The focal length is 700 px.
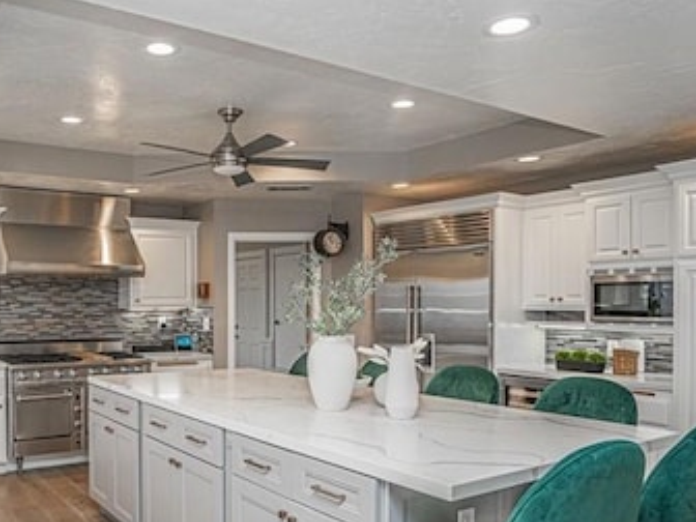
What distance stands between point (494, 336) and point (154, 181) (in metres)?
2.79

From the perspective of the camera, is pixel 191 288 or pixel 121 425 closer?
pixel 121 425

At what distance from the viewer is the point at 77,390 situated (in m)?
5.22

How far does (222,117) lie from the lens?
421cm

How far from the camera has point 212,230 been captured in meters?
6.31

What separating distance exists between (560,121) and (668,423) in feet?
6.14

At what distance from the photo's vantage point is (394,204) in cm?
665

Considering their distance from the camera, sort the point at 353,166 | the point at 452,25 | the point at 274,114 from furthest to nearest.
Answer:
the point at 353,166, the point at 274,114, the point at 452,25

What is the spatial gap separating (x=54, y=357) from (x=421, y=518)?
14.0ft

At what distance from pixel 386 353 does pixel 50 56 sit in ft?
6.61

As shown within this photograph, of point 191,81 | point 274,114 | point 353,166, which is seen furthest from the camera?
point 353,166

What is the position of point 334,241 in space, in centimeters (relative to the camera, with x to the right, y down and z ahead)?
(-14, -16, 627)

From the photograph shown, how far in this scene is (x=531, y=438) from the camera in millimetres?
2520

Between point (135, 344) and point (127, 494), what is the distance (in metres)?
2.92

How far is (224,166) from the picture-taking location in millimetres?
3929

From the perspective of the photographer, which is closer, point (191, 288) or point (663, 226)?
point (663, 226)

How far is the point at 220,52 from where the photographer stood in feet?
10.6

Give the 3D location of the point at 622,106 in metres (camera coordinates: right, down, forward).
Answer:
(1.28, -0.72, 3.71)

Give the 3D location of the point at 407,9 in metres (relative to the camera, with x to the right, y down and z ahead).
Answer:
(0.17, -0.80, 2.38)

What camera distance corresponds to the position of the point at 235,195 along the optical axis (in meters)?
6.20

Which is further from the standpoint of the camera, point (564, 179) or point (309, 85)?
point (564, 179)

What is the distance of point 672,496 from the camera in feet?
6.90

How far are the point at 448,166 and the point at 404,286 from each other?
1.13 metres
